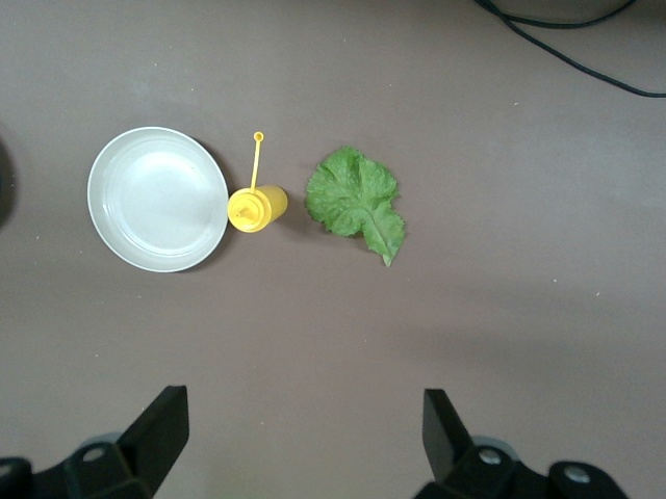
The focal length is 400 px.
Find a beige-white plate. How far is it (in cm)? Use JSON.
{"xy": [157, 201], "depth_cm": 56.6}
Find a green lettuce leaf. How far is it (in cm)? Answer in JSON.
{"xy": [355, 201], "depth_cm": 54.8}
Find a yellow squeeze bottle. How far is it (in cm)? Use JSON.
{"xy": [254, 206], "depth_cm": 41.5}
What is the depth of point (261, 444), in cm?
63.7
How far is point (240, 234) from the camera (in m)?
0.576
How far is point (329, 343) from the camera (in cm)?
60.0
